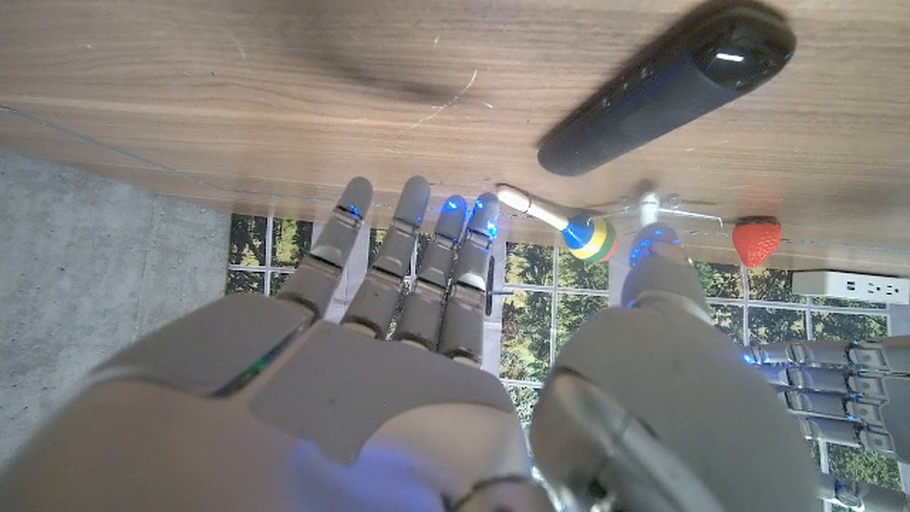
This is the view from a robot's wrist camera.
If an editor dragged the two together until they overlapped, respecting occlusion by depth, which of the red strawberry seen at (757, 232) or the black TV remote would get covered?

The red strawberry

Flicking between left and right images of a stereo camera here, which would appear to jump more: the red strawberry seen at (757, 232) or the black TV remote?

The black TV remote

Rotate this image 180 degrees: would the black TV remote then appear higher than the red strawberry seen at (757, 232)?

No

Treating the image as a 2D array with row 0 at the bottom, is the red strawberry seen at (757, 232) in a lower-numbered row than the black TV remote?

Yes

